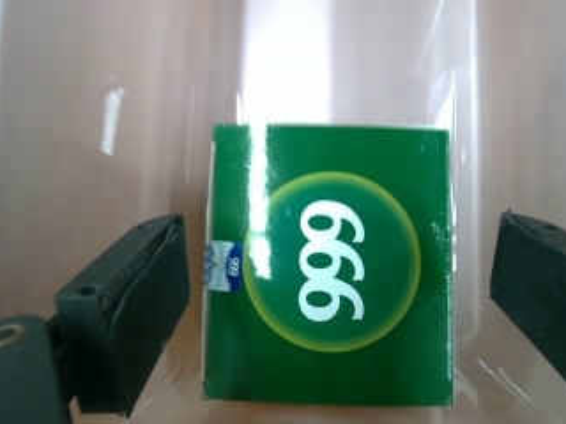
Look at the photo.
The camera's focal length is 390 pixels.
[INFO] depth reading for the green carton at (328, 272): 4.6 inches
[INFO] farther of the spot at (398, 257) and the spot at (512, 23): The spot at (512, 23)
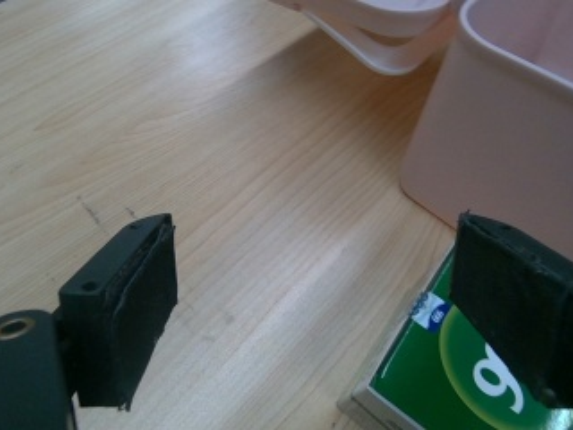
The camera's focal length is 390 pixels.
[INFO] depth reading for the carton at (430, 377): 5.8 inches
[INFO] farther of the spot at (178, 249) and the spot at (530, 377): The spot at (178, 249)
